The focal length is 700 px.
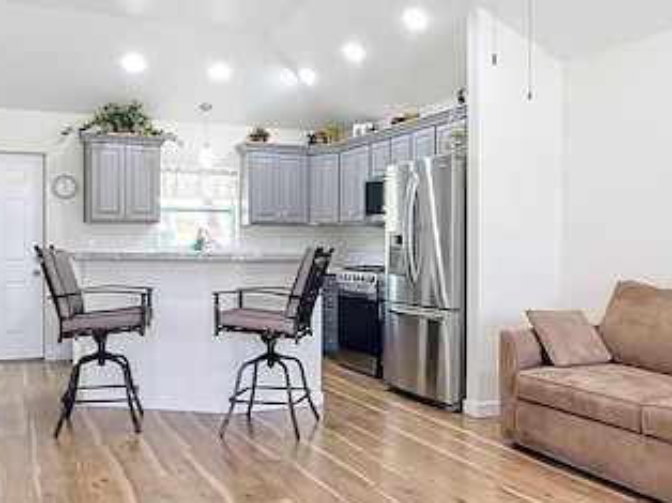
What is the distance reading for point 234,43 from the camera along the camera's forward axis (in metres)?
6.76

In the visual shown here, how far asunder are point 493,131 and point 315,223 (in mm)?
3424

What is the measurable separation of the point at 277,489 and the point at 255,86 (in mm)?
4959

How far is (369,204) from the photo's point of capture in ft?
22.7

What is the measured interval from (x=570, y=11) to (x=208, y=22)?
3.31 metres

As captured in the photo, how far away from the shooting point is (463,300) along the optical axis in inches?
193

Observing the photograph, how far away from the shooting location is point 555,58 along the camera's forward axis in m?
4.98

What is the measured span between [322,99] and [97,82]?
2.29 meters

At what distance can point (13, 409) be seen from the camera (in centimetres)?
490

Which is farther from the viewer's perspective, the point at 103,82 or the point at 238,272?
the point at 103,82

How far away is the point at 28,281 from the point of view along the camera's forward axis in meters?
6.98

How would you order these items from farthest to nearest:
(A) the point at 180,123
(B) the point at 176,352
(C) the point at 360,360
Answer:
1. (A) the point at 180,123
2. (C) the point at 360,360
3. (B) the point at 176,352

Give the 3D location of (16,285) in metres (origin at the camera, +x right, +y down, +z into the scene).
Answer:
(-3.14, 0.33, 6.95)

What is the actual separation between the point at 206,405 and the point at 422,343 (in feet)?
5.30

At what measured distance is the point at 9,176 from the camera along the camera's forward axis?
6.98 m

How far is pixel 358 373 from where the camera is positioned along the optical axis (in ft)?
21.2

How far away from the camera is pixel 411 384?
528 cm

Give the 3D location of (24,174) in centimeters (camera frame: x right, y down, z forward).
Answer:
(-310, -77, 703)

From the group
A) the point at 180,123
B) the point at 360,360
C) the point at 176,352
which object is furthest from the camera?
the point at 180,123

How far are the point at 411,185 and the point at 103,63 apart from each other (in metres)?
3.32

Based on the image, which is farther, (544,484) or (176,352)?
(176,352)

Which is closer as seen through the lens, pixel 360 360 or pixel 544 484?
pixel 544 484

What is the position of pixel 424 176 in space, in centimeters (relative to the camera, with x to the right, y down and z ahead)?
(66, -56, 515)
